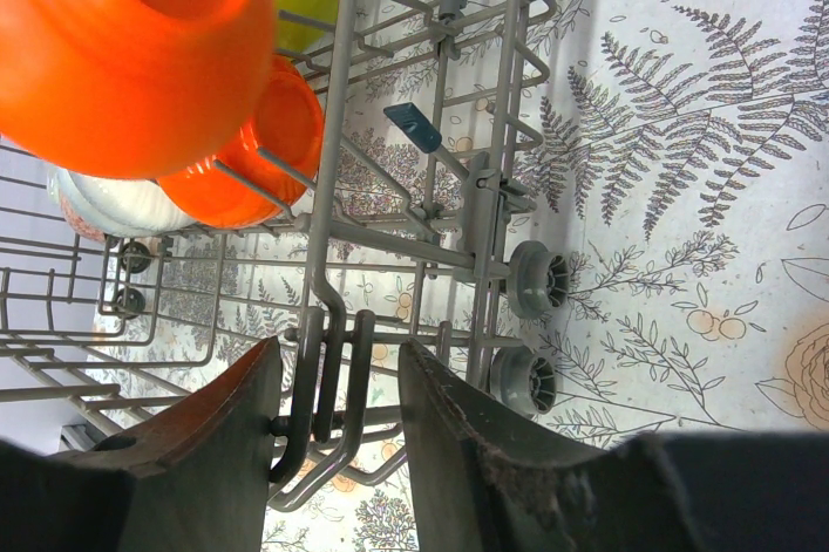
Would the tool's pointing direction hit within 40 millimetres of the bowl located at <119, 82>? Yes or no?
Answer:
no
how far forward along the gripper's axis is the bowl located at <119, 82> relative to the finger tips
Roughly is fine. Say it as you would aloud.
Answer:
forty-eight millimetres
